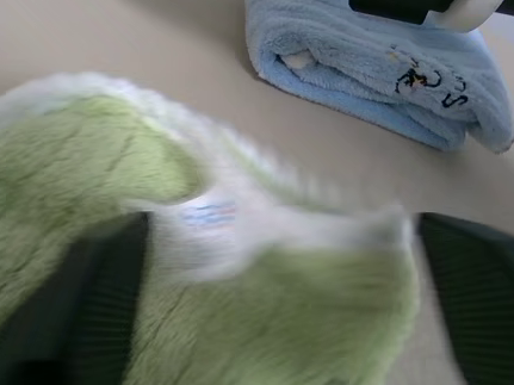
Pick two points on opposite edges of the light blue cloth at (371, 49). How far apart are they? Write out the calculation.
Real size: about 15.7 cm
Opposite edges: (247, 2), (509, 101)
Size in the image = sqrt((509 - 247)^2 + (101 - 2)^2) = 280 px
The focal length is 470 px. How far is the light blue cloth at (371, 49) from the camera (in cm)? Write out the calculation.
Distance from the camera = focal length * real size / size in the image = 470 * 15.7 / 280 = 26.4 cm
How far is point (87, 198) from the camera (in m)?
0.105
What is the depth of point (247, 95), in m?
0.239
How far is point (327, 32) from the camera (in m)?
0.235
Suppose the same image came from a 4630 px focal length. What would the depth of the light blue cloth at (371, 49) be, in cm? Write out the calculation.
Distance from the camera = focal length * real size / size in the image = 4630 * 15.7 / 280 = 259.6 cm
